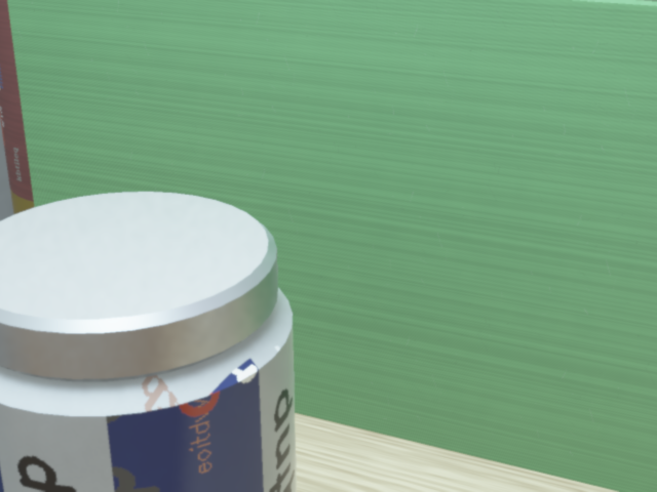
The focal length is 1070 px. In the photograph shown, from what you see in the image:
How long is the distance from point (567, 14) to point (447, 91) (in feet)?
0.150

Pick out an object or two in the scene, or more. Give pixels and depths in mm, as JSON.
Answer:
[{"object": "jar", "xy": [123, 350], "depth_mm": 220}]

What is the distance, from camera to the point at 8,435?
0.229 metres

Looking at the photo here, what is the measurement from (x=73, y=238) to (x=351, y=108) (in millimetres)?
135

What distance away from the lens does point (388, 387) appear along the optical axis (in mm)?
401

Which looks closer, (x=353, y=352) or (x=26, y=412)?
(x=26, y=412)

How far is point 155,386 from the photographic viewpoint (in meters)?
0.226

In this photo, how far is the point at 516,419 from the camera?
38.4cm

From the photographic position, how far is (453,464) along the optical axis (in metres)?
0.393

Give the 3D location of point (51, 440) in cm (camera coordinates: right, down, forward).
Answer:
(-5.9, 4.1, 22.5)

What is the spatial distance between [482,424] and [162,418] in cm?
19.1

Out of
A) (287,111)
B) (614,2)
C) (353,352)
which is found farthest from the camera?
(353,352)

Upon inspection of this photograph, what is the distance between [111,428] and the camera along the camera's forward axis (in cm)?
22.3

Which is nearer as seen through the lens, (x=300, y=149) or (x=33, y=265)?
(x=33, y=265)

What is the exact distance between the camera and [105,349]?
0.719ft

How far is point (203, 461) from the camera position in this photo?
23.5 cm

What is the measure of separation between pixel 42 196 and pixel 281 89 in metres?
0.125

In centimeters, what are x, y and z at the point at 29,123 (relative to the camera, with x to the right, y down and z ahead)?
(-12.0, -4.9, 42.3)
